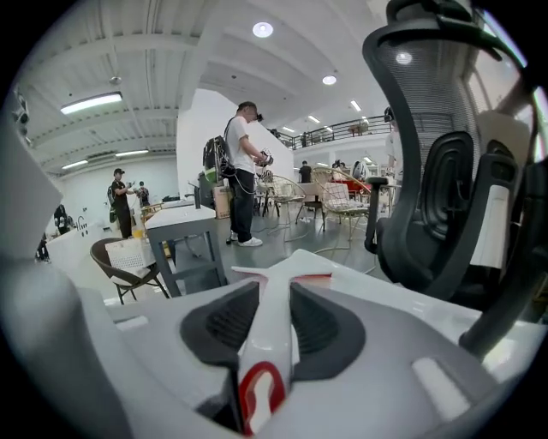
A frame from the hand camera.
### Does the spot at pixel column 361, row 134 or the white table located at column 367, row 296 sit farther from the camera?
the spot at pixel column 361, row 134

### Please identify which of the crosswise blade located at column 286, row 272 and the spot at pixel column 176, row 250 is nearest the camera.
the crosswise blade located at column 286, row 272

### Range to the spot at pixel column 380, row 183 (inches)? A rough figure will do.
15in

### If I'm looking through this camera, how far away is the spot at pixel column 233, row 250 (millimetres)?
1304mm

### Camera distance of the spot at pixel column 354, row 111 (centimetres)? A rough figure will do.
405cm

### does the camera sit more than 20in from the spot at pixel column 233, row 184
yes

